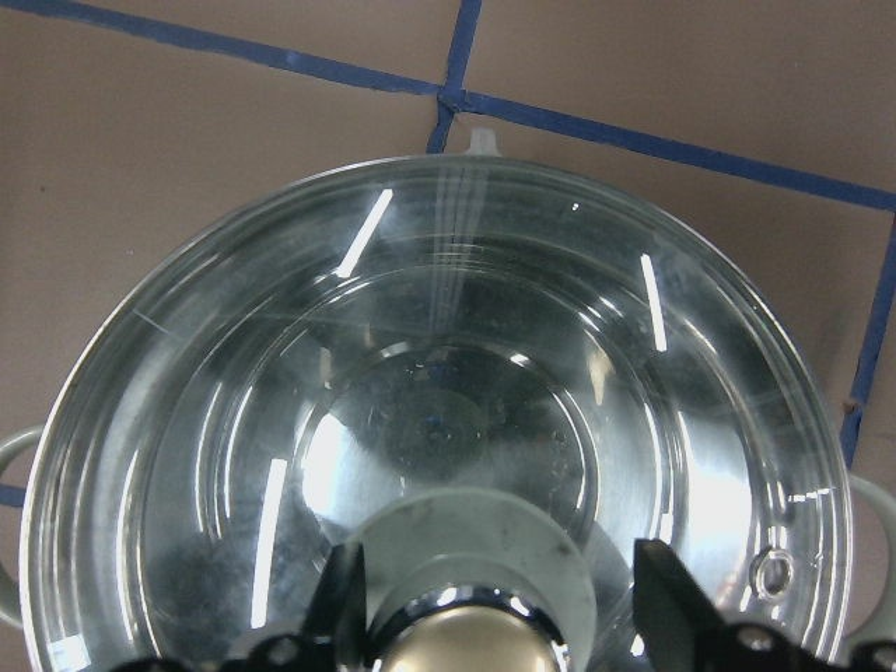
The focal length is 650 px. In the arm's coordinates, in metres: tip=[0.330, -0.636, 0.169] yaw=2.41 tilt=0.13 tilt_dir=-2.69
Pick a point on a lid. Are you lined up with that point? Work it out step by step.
Lid: at (406, 328)
Going straight down, the gripper lands at: (498, 570)
Offset right in the image ≈ -0.023 m
Offset up in the image ≈ 0.061 m
Image right, in the arm's axes = (cos(yaw), sin(yaw)) = (cos(2.41), sin(2.41)) = (-0.744, 0.668)
Image up, in the arm's axes = (-sin(yaw), cos(yaw)) = (-0.668, -0.744)
Move = offset right × image right + offset up × image up = -0.023 × (-0.744, 0.668) + 0.061 × (-0.668, -0.744) = (-0.024, -0.061) m
Target = tip + move = (0.330, -0.636) + (-0.024, -0.061) = (0.306, -0.697) m
Length of the move = √((-0.024)² + (-0.061)²) = 0.066 m
Lined up (within 0.02 m)? 0.066 ≥ 0.02, so no
